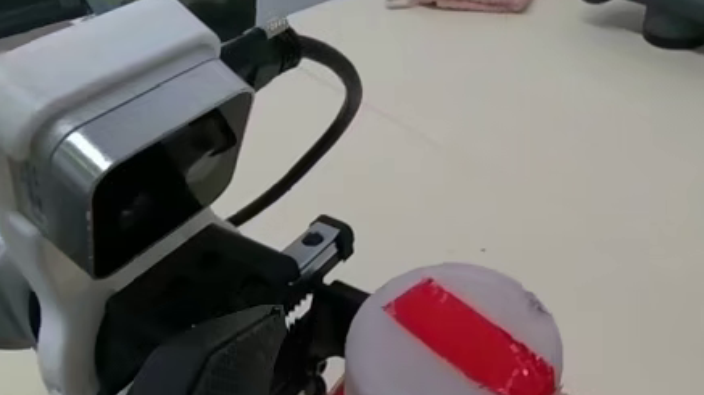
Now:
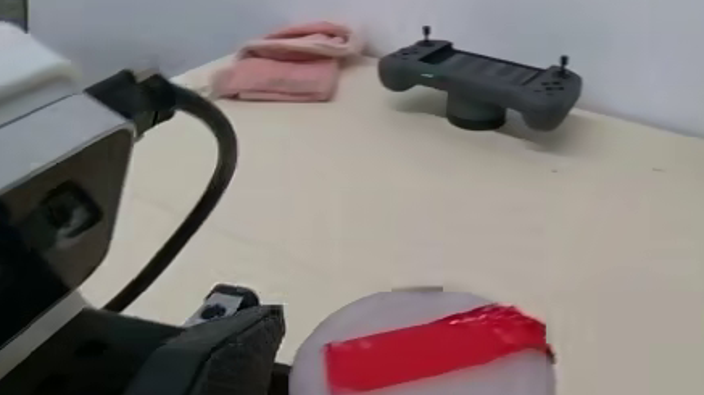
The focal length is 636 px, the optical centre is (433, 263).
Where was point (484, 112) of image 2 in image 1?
[683, 29]
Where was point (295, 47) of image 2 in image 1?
out of view
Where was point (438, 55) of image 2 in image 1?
out of view
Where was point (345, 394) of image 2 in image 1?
moved
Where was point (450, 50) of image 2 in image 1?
out of view
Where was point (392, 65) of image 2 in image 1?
out of view
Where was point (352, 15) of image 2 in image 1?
out of view
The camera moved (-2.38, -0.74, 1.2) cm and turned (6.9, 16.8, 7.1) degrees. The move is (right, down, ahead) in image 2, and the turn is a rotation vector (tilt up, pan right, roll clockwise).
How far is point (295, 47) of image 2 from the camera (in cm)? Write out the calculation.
Same point in image 1: out of view, so can't triangulate
Depth ≈ 75.6 cm
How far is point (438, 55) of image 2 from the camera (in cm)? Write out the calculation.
Same point in image 1: out of view, so can't triangulate
Depth ≈ 68.3 cm
